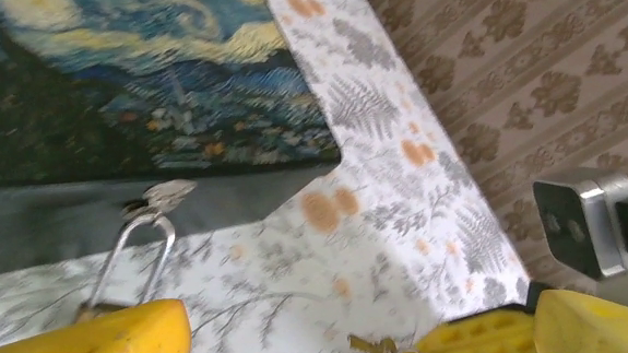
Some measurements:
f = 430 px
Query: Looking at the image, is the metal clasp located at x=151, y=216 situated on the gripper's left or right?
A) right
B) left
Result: B) left
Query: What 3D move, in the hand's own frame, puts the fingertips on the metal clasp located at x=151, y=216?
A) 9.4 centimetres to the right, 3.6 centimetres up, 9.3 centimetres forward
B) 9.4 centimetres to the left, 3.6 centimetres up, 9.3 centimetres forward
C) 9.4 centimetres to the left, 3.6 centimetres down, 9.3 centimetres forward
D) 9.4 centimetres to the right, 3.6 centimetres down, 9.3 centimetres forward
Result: C) 9.4 centimetres to the left, 3.6 centimetres down, 9.3 centimetres forward
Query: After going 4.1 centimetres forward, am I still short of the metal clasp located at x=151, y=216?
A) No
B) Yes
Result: B) Yes
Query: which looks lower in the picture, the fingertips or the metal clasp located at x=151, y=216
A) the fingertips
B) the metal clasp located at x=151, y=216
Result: A) the fingertips
